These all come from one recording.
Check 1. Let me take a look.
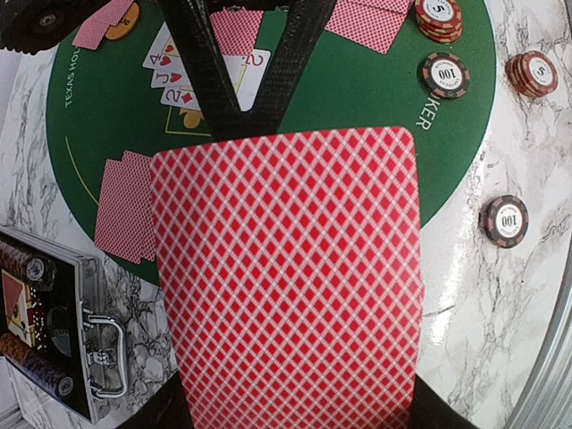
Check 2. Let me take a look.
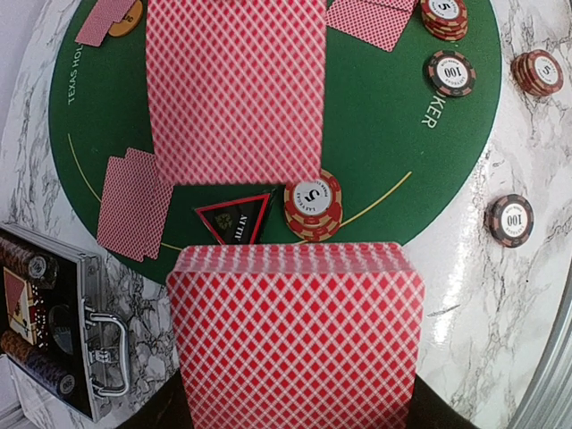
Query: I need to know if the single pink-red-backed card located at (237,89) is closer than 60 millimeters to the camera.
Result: no
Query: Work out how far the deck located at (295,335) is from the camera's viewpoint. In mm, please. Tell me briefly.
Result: Around 67 millimeters.
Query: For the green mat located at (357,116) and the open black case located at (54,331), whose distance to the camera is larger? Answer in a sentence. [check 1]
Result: The open black case is farther.
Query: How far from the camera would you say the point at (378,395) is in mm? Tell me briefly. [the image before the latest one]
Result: Close to 66 millimeters.
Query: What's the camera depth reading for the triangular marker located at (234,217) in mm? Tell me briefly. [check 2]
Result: Looks like 221 millimeters.
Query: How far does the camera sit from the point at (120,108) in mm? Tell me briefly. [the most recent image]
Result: Approximately 247 millimeters.
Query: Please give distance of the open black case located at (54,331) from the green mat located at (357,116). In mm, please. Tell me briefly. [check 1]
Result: 396 millimeters
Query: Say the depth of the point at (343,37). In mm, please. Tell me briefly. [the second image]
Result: Depth: 209 millimeters.
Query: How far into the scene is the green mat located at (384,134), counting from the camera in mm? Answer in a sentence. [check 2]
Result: It's about 209 millimeters away.
